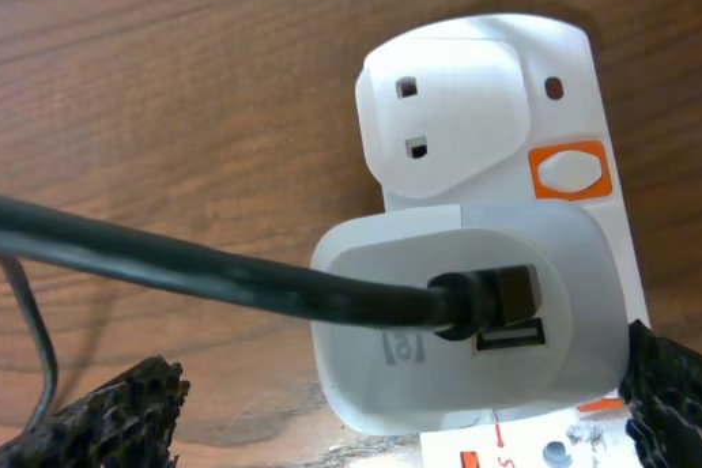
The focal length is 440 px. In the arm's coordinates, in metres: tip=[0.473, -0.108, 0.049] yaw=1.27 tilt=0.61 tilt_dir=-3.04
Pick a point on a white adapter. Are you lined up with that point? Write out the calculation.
White adapter: at (487, 148)
Spot straight below the gripper: (378, 383)
Offset right in the image ~ 0.023 m
Offset up in the image ~ 0.058 m
Image right, in the arm's axes = (cos(yaw), sin(yaw)) = (cos(1.27), sin(1.27)) = (0.296, 0.955)
Image up, in the arm's axes = (-sin(yaw), cos(yaw)) = (-0.955, 0.296)
Move = offset right * image right + offset up * image up = 0.023 * (0.296, 0.955) + 0.058 * (-0.955, 0.296) = (-0.049, 0.039) m
New position = tip + move = (0.473, -0.108) + (-0.049, 0.039) = (0.424, -0.069) m
Length of the move = sqrt((-0.049)**2 + 0.039**2) = 0.063 m
Lined up (within 0.02 m)? 0.063 >= 0.02, so no
